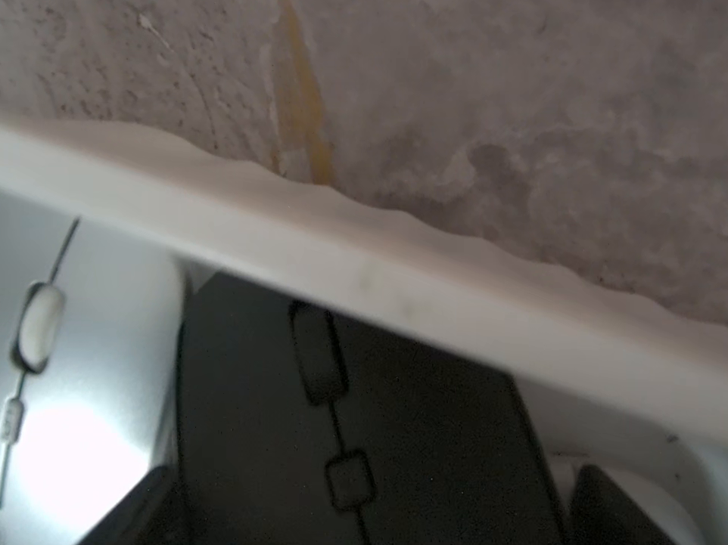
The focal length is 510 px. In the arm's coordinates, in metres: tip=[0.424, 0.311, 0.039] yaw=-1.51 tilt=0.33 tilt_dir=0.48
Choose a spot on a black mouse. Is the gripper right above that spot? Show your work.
Black mouse: at (374, 522)
Going straight down, the gripper lands at: (381, 491)
Error right in the image ≈ 0.001 m
Error up in the image ≈ 0.007 m, after correcting for the viewing angle (in raw pixels, the point is below the landing spot)
Image right, in the arm's axes = (cos(yaw), sin(yaw)) = (cos(-1.51), sin(-1.51)) = (0.061, -0.998)
Image up, in the arm's axes = (-sin(yaw), cos(yaw)) = (0.998, 0.061)
Move = error right × image right + error up × image up = 0.001 × (0.061, -0.998) + 0.007 × (0.998, 0.061) = (0.007, -0.001) m
New position = tip + move = (0.424, 0.311) + (0.007, -0.001) = (0.431, 0.310) m
Length of the move = √(0.007² + (-0.001)²) = 0.007 m
Lined up (within 0.02 m)? 0.007 < 0.02, so yes
